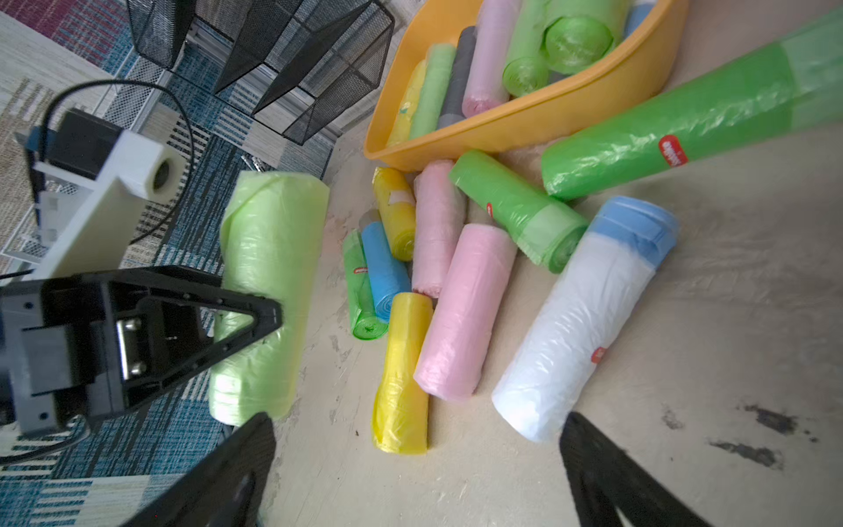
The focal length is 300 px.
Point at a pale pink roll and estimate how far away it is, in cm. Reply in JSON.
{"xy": [455, 348], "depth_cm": 23.3}
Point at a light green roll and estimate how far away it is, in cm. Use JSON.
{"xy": [443, 52], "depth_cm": 38.7}
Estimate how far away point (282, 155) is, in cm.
77.6
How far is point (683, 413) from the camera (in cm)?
16.1
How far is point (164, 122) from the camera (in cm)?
62.4
